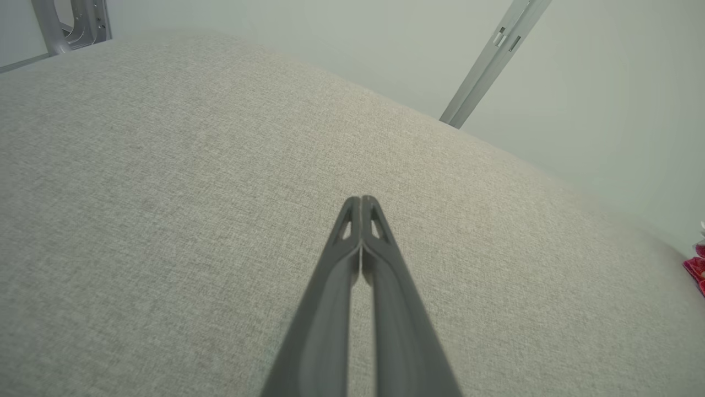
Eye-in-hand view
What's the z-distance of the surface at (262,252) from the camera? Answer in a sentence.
The picture puts the surface at (262,252) at a depth of 165 mm.
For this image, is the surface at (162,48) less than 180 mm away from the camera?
No.
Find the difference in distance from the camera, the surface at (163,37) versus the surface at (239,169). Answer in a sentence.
Depth-wise, the surface at (163,37) exceeds the surface at (239,169) by 123 mm.
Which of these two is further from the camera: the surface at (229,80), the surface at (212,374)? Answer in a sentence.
Given the surface at (229,80) and the surface at (212,374), the farther one from the lens is the surface at (229,80).
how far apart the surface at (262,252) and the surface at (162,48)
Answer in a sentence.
The straight-line distance between the surface at (262,252) and the surface at (162,48) is 290 mm.
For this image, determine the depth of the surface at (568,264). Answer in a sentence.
The surface at (568,264) lies at roughly 256 mm from the camera.
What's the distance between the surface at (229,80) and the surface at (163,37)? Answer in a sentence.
Measured point to point, the surface at (229,80) and the surface at (163,37) are 134 mm apart.
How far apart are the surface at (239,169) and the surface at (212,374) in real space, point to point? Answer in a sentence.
A straight line from the surface at (239,169) to the surface at (212,374) would be 131 mm long.
